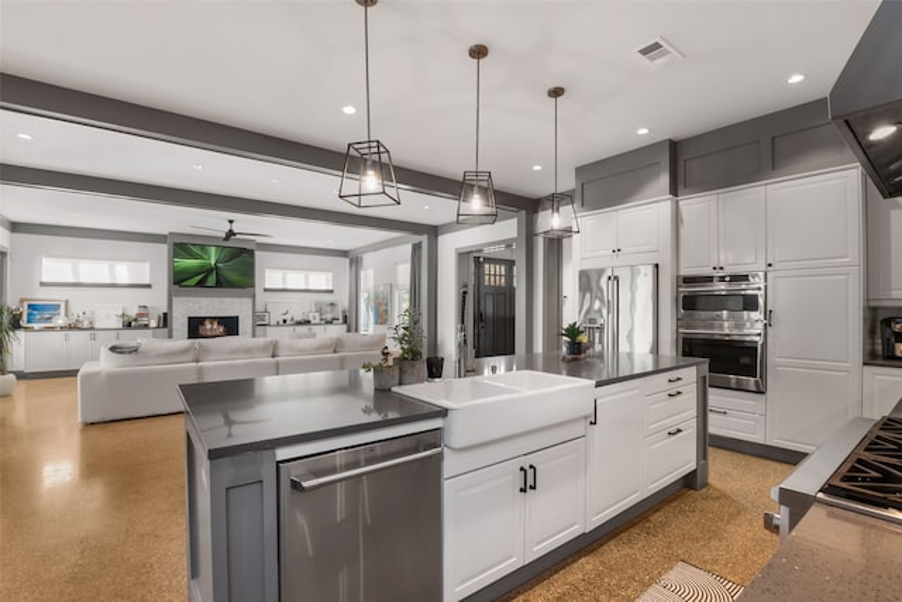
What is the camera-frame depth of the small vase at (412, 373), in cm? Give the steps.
Edge pixels: (398, 371), (426, 371)
Real span across the view ≈ 13.2 cm
Span in pixels = 426 - 398 = 28 px
Focal length ≈ 430 px
Depth = focal length × real span / span in pixels = 430 × 13.2 / 28 = 202.7 cm
